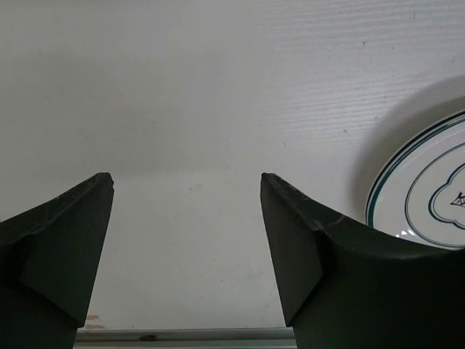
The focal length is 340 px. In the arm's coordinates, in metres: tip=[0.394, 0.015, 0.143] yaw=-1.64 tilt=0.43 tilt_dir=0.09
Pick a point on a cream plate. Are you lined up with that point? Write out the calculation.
Cream plate: pixel (421, 199)
Spot straight below the gripper: (201, 90)
Error right in the image ≈ 0.186 m
Error up in the image ≈ -0.090 m
Image right, in the arm's axes = (cos(yaw), sin(yaw)) = (cos(-1.64), sin(-1.64)) = (-0.069, -0.998)
Image up, in the arm's axes = (-sin(yaw), cos(yaw)) = (0.998, -0.069)
Move = error right × image right + error up × image up = 0.186 × (-0.069, -0.998) + (-0.090) × (0.998, -0.069) = (-0.103, -0.179) m
Target = tip + move = (0.394, 0.015) + (-0.103, -0.179) = (0.291, -0.164) m
Length of the move = √((-0.103)² + (-0.179)²) = 0.207 m
Lined up (within 0.02 m)? 0.207 ≥ 0.02, so no
